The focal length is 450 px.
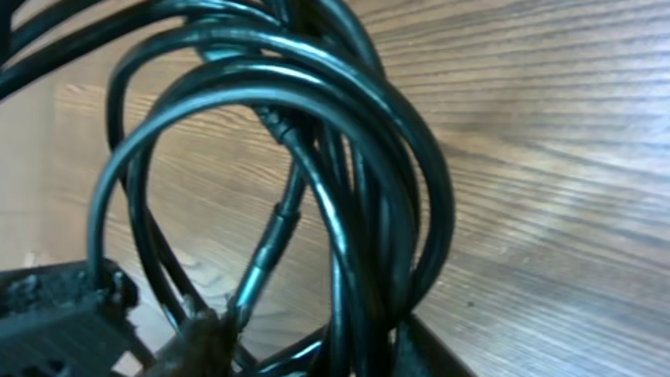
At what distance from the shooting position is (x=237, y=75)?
0.087 meters

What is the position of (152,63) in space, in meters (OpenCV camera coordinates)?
(-0.219, -0.149, 0.522)

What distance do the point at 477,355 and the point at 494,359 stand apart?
1.0 centimetres

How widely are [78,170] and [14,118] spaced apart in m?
0.179

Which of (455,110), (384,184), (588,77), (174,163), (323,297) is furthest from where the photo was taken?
(174,163)

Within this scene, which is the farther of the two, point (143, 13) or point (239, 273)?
point (239, 273)

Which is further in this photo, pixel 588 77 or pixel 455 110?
pixel 455 110

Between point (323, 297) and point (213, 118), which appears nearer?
point (323, 297)

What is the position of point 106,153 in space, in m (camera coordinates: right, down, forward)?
(-0.312, -0.047, 0.598)

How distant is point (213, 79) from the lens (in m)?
0.088

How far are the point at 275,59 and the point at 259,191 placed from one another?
323mm

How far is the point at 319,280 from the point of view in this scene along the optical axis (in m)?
0.359

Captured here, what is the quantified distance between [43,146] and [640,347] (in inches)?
33.46

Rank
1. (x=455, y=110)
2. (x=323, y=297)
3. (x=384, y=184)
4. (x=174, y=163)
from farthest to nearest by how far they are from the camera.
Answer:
(x=174, y=163), (x=323, y=297), (x=455, y=110), (x=384, y=184)

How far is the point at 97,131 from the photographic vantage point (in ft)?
2.018

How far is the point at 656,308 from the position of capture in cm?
22.4

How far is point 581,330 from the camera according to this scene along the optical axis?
244mm

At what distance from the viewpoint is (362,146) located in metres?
0.083

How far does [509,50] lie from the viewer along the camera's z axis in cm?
26.6

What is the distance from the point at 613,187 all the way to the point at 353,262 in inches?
7.96

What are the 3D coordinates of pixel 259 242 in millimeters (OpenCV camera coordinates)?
(-67, 48, 399)

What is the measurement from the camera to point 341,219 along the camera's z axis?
0.087m

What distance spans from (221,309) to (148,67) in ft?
0.991
